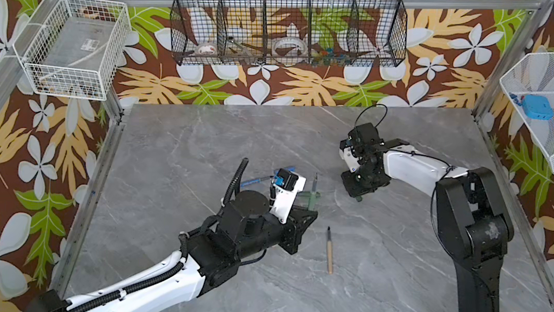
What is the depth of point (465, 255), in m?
0.576
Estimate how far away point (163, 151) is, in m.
1.132
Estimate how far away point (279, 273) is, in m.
0.900
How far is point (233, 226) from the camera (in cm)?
58.6
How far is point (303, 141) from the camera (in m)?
1.148
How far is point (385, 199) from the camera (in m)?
1.026
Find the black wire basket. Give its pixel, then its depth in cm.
(222, 22), 98.6 cm
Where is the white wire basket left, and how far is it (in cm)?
(73, 46), 87.4 cm
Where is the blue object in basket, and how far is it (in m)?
(538, 107), 0.872 m
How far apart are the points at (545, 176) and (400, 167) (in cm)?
50.3
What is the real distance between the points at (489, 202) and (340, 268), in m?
0.418
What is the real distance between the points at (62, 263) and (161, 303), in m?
0.596
